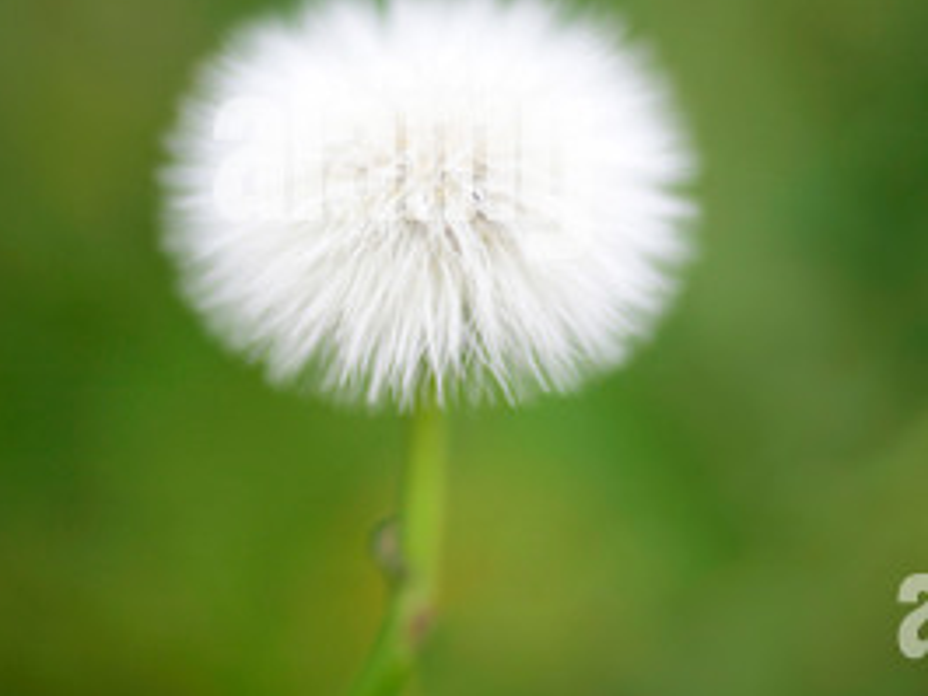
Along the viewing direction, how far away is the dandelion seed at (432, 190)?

154 millimeters

